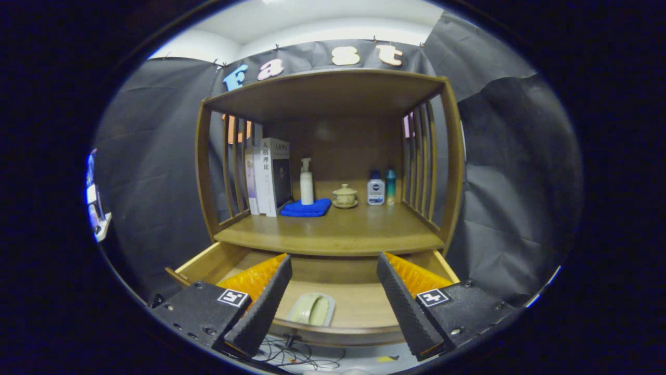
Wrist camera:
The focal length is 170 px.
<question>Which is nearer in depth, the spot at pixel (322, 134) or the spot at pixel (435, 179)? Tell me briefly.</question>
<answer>I'd say the spot at pixel (435, 179).</answer>
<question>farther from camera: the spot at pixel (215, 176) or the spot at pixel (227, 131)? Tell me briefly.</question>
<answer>The spot at pixel (215, 176), I'd say.</answer>
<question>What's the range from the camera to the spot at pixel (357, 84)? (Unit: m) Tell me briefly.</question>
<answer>I'd estimate 0.28 meters.</answer>
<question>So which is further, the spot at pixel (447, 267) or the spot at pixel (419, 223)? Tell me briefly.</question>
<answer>The spot at pixel (419, 223) lies farther out.</answer>
